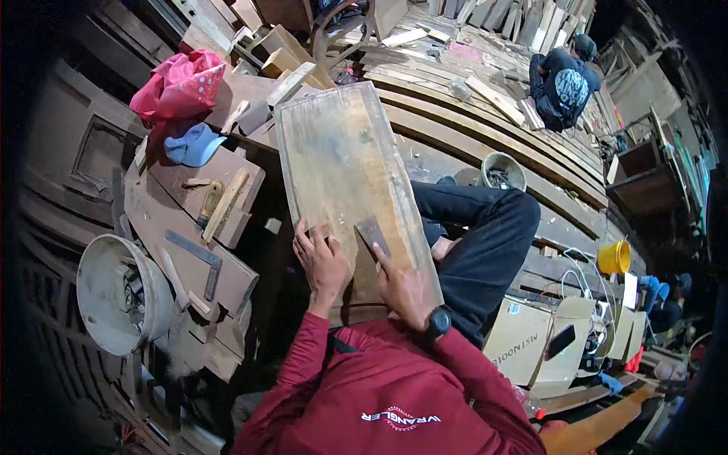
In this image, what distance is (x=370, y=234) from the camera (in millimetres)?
488

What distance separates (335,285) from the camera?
1.450ft

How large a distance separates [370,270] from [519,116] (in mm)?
1607

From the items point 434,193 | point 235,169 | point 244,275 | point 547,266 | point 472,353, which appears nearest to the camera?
point 472,353

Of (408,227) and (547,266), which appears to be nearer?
(408,227)

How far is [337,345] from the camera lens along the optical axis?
1.452 ft

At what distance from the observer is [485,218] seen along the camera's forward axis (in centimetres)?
56.8

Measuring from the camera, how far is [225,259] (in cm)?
47.2

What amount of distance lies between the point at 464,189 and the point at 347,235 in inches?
13.88

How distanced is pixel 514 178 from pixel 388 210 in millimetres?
1080

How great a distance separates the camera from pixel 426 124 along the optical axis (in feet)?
4.465

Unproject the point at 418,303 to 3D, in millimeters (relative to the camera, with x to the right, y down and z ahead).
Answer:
(82, 144, 394)

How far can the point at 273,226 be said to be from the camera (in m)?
0.718

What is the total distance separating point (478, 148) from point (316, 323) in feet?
4.605

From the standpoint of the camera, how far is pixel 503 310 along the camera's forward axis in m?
0.559

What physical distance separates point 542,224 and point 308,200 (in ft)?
5.182

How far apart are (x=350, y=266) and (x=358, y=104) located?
1.287ft

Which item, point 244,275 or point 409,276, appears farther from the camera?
point 244,275

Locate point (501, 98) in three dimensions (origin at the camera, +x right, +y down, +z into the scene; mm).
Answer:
(934, -901, 1307)

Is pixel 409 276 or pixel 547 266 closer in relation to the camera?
pixel 409 276

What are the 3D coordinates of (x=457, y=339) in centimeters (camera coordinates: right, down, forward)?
(16.2, 22.2, 38.2)

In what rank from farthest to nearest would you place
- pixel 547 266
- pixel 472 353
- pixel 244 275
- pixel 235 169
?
pixel 547 266
pixel 235 169
pixel 244 275
pixel 472 353

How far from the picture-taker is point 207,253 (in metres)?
0.470
